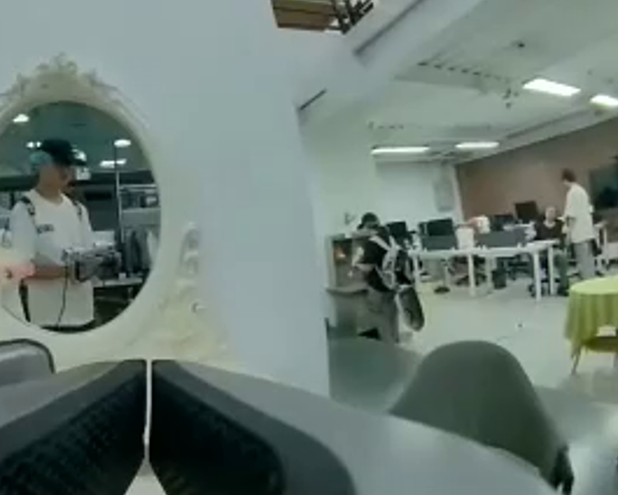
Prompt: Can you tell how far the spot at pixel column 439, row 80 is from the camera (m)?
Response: 3.594 meters

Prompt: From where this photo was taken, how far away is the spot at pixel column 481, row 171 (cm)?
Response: 564.8 centimeters

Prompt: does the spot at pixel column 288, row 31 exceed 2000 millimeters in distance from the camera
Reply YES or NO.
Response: YES

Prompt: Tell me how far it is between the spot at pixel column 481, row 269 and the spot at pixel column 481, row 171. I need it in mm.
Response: 1457 millimeters

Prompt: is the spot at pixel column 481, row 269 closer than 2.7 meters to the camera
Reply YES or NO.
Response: NO

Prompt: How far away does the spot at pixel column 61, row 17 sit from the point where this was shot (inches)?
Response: 23.6 inches

